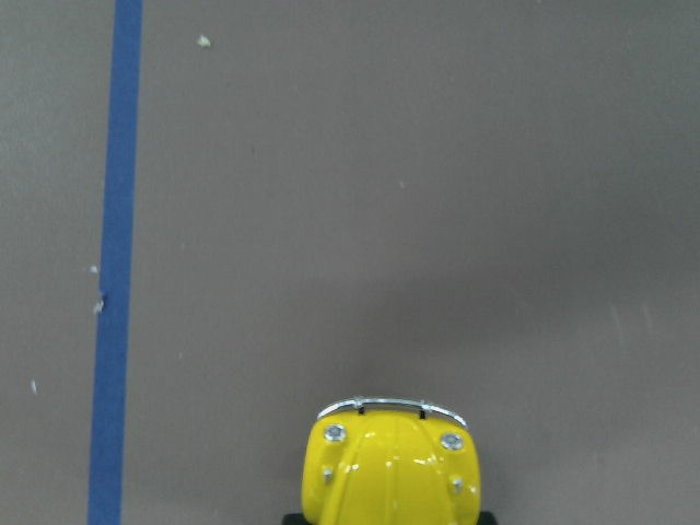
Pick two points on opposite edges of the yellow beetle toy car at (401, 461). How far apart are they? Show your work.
Real span: about 4.5 cm
Opposite edges: (305, 461), (477, 461)
Apparent span = 477 - 305 = 172 px
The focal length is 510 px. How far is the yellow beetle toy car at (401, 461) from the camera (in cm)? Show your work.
Depth = focal length * real span / apparent span = 510 * 4.5 / 172 = 13.3 cm
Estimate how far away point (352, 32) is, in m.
0.203
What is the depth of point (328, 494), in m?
0.125
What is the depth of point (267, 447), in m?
0.168
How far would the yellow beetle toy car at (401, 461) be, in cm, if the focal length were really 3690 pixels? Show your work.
Depth = focal length * real span / apparent span = 3690 * 4.5 / 172 = 96.5 cm
